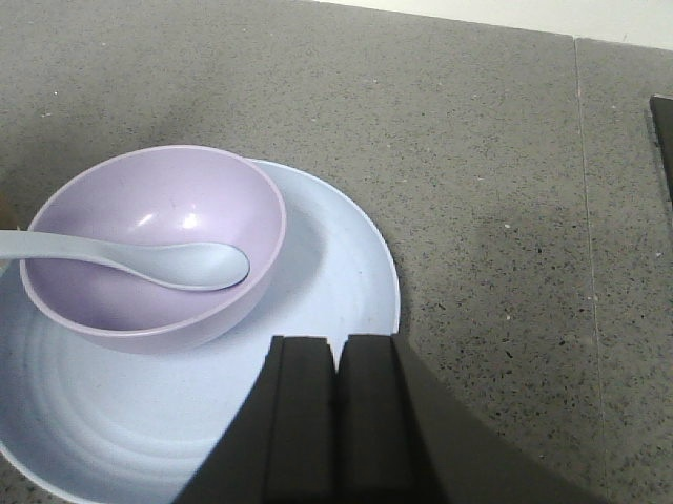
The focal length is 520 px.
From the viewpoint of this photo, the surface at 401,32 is 55 centimeters away.
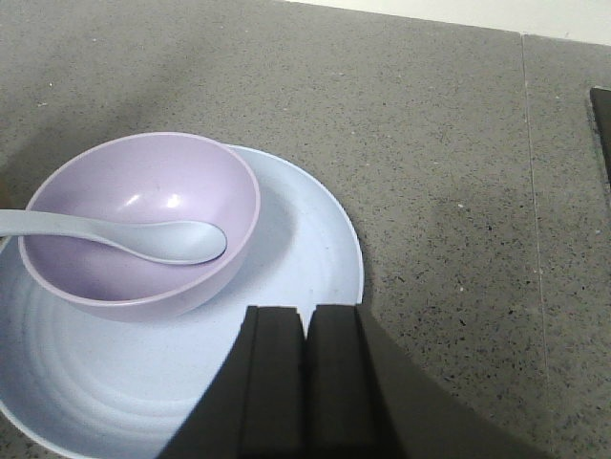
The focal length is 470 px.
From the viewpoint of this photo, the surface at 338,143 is 41 centimeters away.
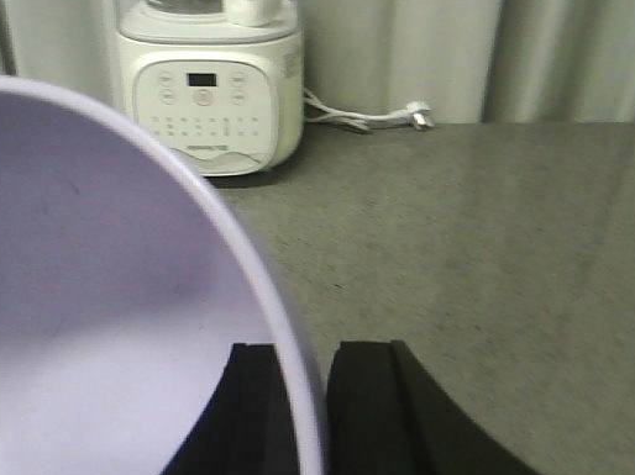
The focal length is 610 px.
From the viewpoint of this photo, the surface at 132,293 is 15 centimeters away.
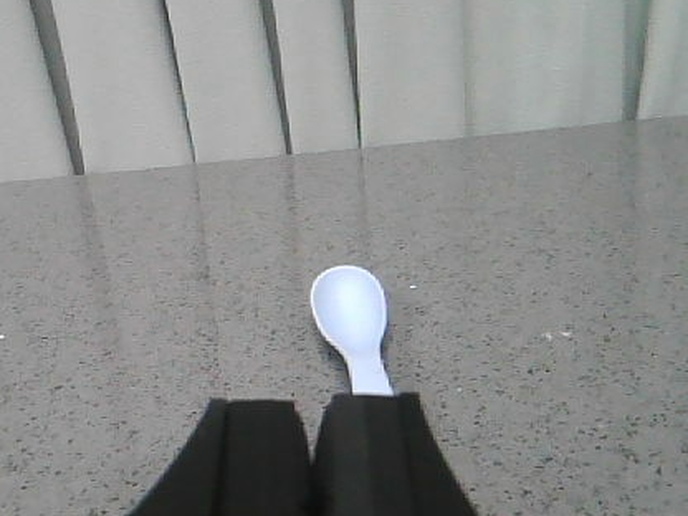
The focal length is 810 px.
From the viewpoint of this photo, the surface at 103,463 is 32 centimeters away.
